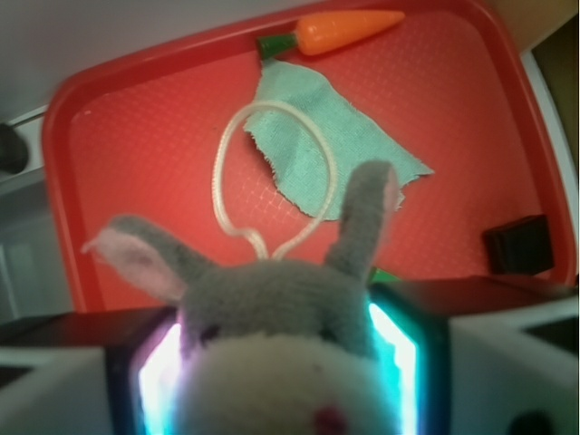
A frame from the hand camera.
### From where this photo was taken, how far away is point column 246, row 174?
Looks like 23.9 cm.

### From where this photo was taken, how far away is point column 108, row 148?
Looks like 24.3 cm.

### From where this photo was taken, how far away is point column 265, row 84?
Looks like 23.3 cm.

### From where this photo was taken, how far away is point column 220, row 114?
Looks like 24.2 cm.

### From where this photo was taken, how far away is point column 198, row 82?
Looks like 24.3 cm.

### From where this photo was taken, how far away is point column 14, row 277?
Looks like 24.7 cm.

